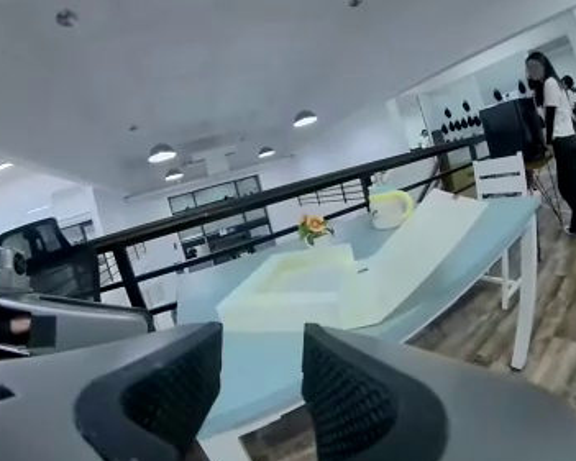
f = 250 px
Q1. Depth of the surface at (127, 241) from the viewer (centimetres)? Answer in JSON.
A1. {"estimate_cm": 98}

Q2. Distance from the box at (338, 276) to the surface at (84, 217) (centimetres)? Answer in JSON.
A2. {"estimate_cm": 568}

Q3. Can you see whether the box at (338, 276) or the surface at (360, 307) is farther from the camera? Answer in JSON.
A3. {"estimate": "box at (338, 276)"}

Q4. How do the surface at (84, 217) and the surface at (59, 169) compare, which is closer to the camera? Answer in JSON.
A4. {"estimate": "surface at (59, 169)"}

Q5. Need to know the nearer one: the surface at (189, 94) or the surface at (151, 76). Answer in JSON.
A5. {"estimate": "surface at (151, 76)"}

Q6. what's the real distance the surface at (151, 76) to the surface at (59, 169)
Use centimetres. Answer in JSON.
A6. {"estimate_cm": 211}

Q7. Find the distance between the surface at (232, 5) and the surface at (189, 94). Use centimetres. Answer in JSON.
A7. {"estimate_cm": 191}

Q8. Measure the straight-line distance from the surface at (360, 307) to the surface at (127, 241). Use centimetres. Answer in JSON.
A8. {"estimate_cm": 101}

